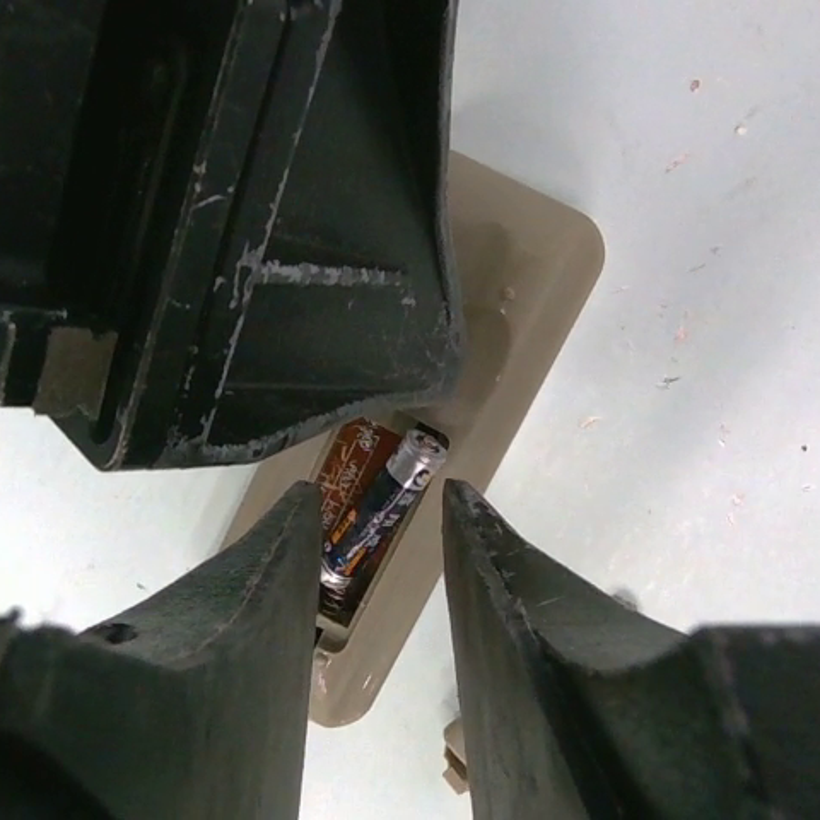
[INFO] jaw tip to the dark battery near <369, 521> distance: 1.5cm
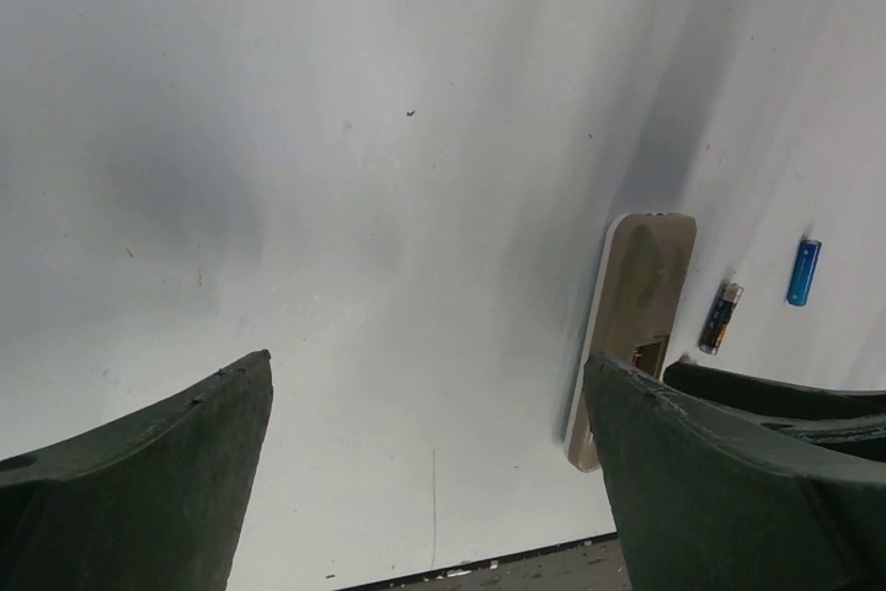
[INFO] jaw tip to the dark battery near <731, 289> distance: 22.8cm
